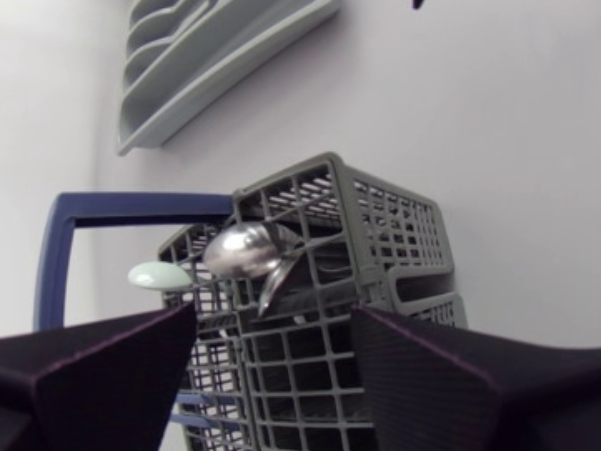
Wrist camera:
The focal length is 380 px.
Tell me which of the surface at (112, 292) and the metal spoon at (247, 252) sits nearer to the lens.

metal spoon at (247, 252)

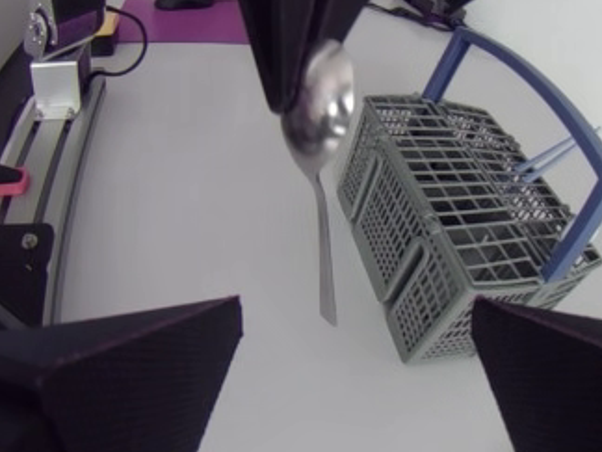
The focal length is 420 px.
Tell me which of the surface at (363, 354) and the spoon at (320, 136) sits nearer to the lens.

spoon at (320, 136)

